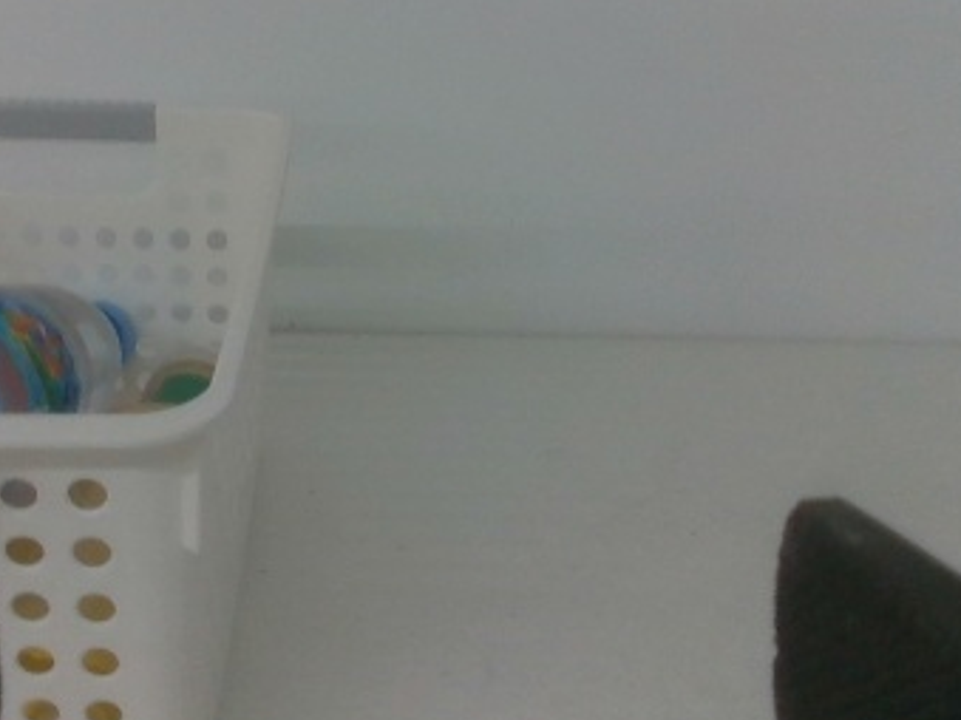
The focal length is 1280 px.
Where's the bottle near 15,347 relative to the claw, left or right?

Should be left.

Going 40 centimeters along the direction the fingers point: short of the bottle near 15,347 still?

no

